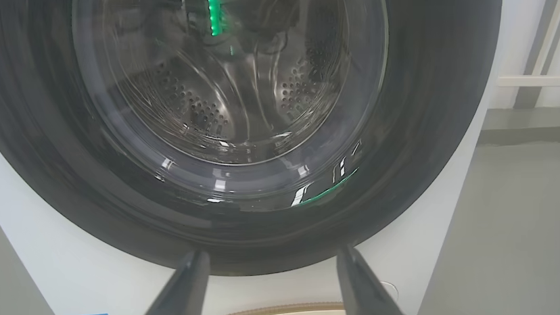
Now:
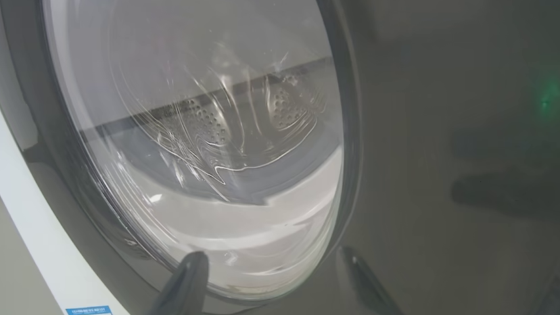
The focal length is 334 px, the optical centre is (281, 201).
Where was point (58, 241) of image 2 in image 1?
[50, 247]
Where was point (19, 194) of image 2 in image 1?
[4, 196]
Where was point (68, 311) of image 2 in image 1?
out of view
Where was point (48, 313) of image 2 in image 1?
out of view
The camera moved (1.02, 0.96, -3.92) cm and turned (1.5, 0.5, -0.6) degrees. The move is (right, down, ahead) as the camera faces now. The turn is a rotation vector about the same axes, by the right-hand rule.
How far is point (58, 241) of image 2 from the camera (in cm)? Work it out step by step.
Match in image 1: (50, 247)
Lens distortion: small
With the camera's turn undone = (50, 247) rotated by (-1.5, -0.5, 0.6) degrees = (44, 254)
Shift in x = 44 − 58 = -14 px
Pixels from centre = 44 − 281 = -237 px
Depth = (focal length × move right − pixels from centre × move ahead) / shift = (334 × 1.02 − (-237) × (-3.92)) / (-14) = (340.68 − 929.04) / (-14) = -588.36 / (-14) = 42.0 cm
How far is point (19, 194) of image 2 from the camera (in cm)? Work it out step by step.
Match in image 1: (4, 196)
Lens distortion: too large to triangulate
Depth by eye ≈ 38.2 cm
